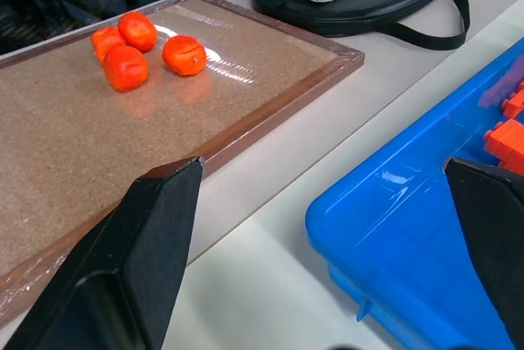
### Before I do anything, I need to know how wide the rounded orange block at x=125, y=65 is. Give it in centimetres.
Around 3.9 centimetres.

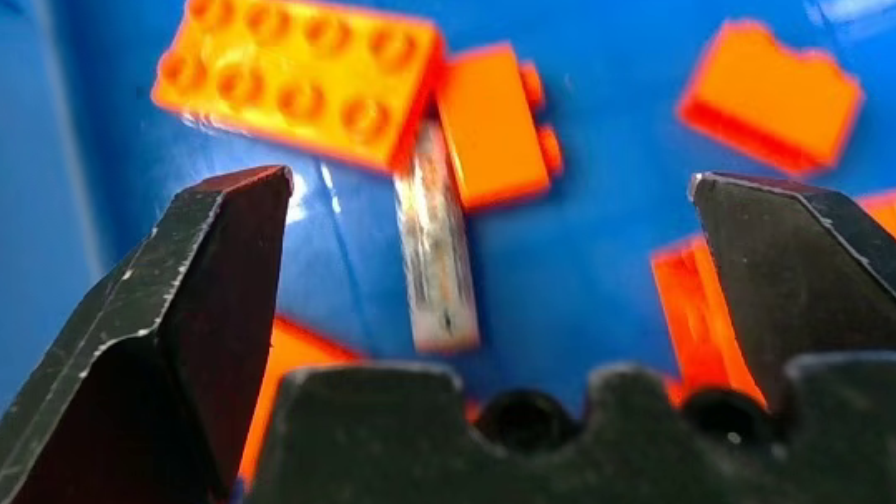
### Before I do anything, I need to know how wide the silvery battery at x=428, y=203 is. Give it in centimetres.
Around 1.2 centimetres.

